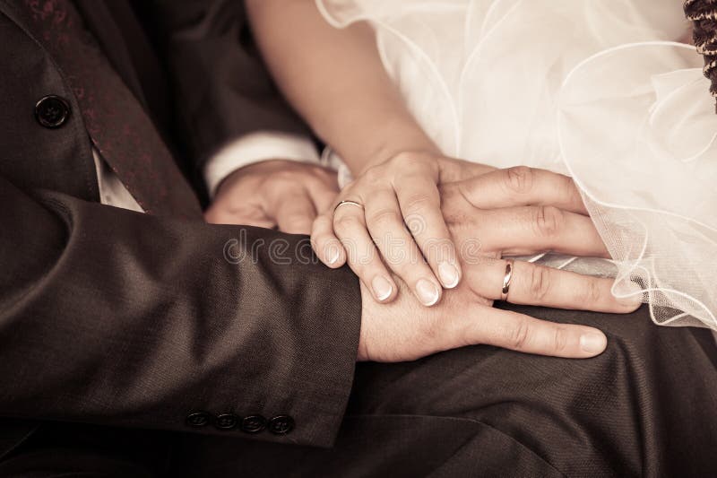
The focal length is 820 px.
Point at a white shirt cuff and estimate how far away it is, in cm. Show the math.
Location: (257, 154)
Opposite edges: (204, 168), (310, 140)
Apparent span = √((310 − 204)² + (168 − 140)²) = 110 px
Physical span ≈ 6.3 cm
Depth = focal length × physical span ÷ apparent span = 820 × 6.3 ÷ 110 = 47.0 cm
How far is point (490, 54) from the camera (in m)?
0.356
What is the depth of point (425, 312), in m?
0.320
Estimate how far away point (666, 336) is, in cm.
31.0
